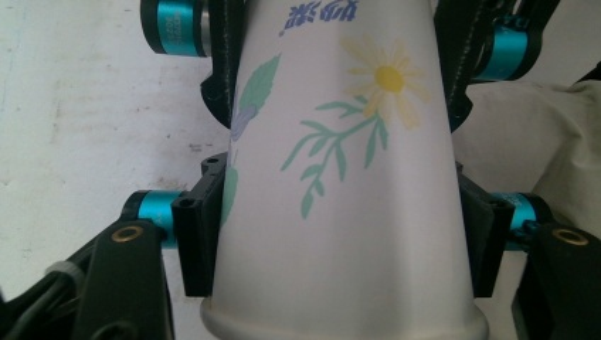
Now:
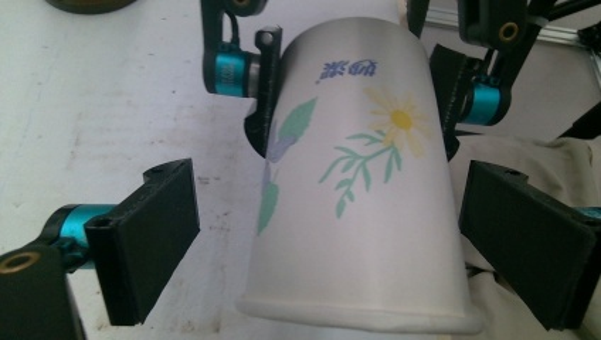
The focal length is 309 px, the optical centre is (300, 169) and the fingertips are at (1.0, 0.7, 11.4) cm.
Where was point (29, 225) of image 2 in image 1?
[21, 204]
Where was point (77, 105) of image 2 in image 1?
[53, 72]
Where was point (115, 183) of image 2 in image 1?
[104, 156]
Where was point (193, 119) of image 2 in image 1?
[179, 82]
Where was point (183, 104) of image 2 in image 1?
[168, 65]
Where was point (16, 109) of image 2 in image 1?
out of view
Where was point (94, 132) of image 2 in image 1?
[75, 101]
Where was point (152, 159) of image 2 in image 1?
[139, 127]
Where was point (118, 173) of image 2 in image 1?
[106, 145]
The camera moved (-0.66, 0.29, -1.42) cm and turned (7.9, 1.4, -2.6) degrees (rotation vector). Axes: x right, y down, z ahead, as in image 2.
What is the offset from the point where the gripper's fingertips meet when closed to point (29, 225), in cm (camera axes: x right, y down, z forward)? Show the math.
Same point in image 1: (21, 204)
Lens distortion: small
Corrected for the turn = (21, 204) rotated by (-7.9, -1.4, 2.6) degrees = (-2, 236)
Parallax in x = -2 − 29 = -31 px
Pixels from centre = -2 − 300 = -302 px
Depth = (focal length × move right − pixels from centre × move ahead) ÷ parallax = (309 × (-0.66) − (-302) × (-1.42)) ÷ (-31) = (-203.94 − 428.84) ÷ (-31) = -632.78 ÷ (-31) = 20.4 cm
Right of the camera ≈ -18.2 cm
Down from the camera ≈ 3.8 cm
Offset = (right, down, depth) − fingertips = (-18.2, 3.8, 20.4) − (1.0, 0.7, 11.4) = (-19.2, 3.1, 9.0) cm
Between the fingers? no
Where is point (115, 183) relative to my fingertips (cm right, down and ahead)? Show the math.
Same point in image 1: (104, 156)
Lens distortion: small
Corrected for the turn = (104, 156) rotated by (-7.9, -1.4, 2.6) degrees = (93, 190)
Parallax in x = 93 − 115 = -22 px
Pixels from centre = 93 − 300 = -207 px
Depth = (focal length × move right − pixels from centre × move ahead) ÷ parallax = (309 × (-0.66) − (-207) × (-1.42)) ÷ (-22) = (-203.94 − 293.94) ÷ (-22) = -497.88 ÷ (-22) = 22.6 cm
Right of the camera ≈ -13.7 cm
Down from the camera ≈ 1.0 cm
Offset = (right, down, depth) − fingertips = (-13.7, 1.0, 22.6) − (1.0, 0.7, 11.4) = (-14.7, 0.3, 11.2) cm
Between the fingers? no
